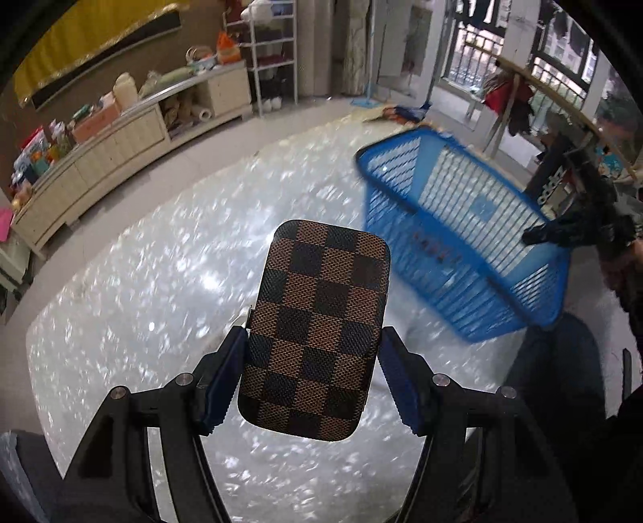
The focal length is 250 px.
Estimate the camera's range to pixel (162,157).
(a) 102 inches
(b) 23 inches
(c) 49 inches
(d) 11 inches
c
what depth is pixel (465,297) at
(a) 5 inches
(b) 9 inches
b
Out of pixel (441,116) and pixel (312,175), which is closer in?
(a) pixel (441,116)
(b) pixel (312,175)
b
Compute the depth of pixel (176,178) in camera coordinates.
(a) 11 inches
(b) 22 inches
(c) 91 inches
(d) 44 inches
d
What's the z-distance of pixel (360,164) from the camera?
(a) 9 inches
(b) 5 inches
a
